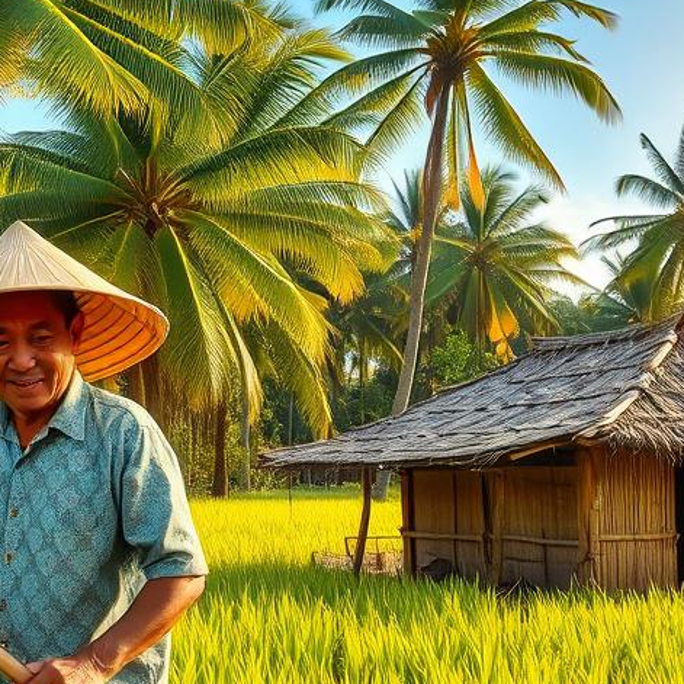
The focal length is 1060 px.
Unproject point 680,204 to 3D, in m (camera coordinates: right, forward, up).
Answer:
(7.25, 24.65, 2.96)

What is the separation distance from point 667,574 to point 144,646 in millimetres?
7421

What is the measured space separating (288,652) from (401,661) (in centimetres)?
56

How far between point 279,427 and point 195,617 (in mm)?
32206

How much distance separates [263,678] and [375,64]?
13867 mm

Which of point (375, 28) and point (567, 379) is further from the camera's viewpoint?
point (375, 28)

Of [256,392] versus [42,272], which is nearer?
[42,272]

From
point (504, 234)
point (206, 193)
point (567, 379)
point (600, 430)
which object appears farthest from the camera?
point (504, 234)

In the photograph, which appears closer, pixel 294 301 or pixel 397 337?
pixel 294 301

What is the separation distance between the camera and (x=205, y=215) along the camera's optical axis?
51.5ft

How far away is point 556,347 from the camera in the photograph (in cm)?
1110

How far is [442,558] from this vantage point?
9.59m

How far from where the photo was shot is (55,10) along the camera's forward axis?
32.7 ft

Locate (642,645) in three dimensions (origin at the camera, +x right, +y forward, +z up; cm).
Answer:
(124, 460, -128)

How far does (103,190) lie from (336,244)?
12.6 feet

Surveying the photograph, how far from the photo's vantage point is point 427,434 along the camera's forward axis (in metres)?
9.65

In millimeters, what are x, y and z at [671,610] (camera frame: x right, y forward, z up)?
(1761, 5983, -1465)

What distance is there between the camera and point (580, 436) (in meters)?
7.40

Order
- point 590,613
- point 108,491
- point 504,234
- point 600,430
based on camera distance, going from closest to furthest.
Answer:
point 108,491, point 590,613, point 600,430, point 504,234

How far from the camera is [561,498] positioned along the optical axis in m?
8.29

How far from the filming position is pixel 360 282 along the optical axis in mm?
16950

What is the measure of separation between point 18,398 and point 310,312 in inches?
539

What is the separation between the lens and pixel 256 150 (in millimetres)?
14861
